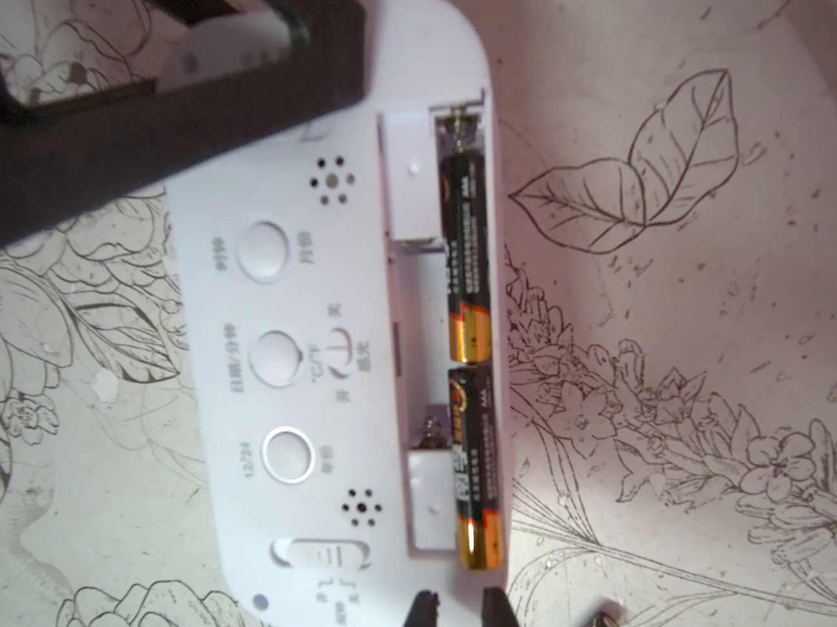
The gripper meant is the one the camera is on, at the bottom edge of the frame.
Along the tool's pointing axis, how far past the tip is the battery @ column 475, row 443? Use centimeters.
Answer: 2.0
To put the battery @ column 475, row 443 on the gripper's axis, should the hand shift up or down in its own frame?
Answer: up
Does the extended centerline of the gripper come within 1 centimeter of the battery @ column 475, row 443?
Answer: Nope
